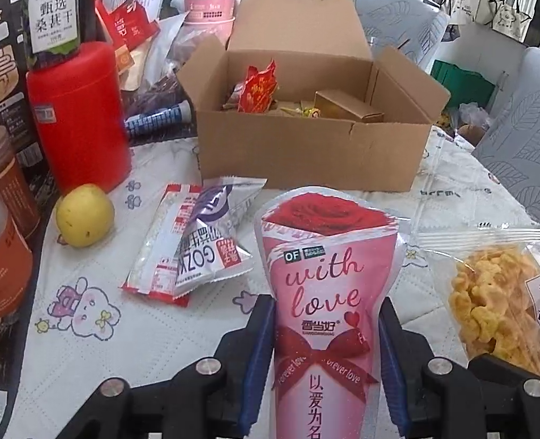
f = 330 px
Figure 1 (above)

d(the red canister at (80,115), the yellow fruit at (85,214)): 0.09 metres.
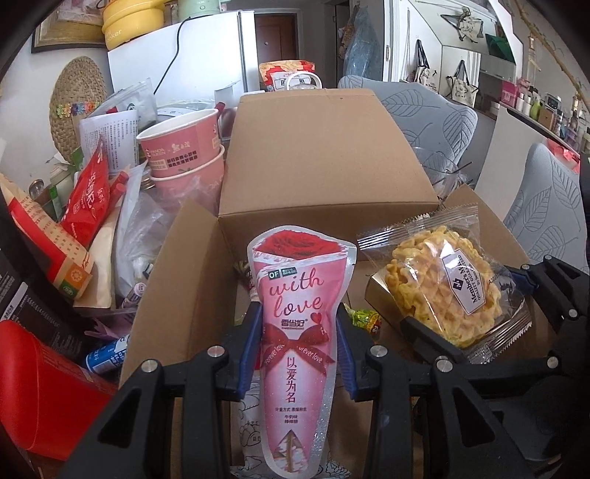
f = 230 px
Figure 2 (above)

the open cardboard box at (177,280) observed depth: 0.13 metres.
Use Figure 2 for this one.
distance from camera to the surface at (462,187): 0.17 metres.
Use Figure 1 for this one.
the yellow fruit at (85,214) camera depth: 0.25 metres.
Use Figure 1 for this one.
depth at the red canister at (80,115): 0.26 metres.
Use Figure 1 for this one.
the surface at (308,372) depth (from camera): 0.10 metres.
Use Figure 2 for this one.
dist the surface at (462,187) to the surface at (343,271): 0.17 metres.
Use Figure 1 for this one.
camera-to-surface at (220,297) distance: 0.24 metres.
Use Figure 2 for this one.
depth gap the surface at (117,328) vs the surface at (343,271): 0.05 metres.
